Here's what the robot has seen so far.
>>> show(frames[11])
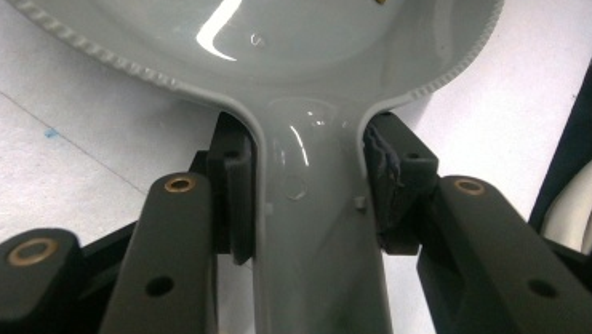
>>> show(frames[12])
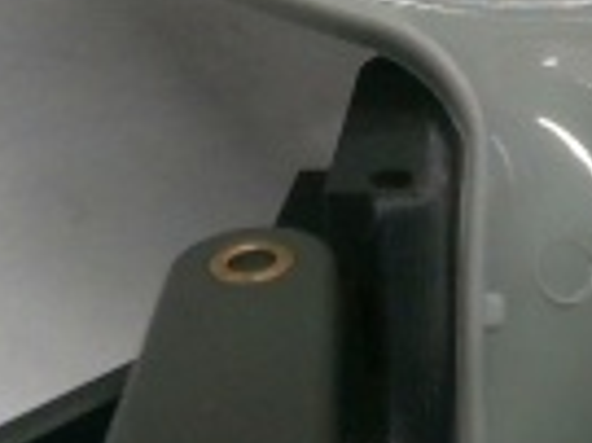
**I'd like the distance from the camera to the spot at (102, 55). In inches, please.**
Around 5.6 in

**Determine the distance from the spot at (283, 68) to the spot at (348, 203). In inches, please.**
Around 2.9 in

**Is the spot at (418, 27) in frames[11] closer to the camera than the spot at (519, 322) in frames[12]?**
No

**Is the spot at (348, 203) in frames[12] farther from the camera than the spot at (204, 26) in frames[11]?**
No

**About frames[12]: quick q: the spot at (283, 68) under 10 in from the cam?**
Yes

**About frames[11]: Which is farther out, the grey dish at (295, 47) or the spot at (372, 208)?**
The grey dish at (295, 47)

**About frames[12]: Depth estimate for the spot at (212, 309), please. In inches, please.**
Around 2.8 in

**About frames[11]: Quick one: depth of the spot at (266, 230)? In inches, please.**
Around 2.8 in

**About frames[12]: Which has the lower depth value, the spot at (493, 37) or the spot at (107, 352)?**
The spot at (493, 37)

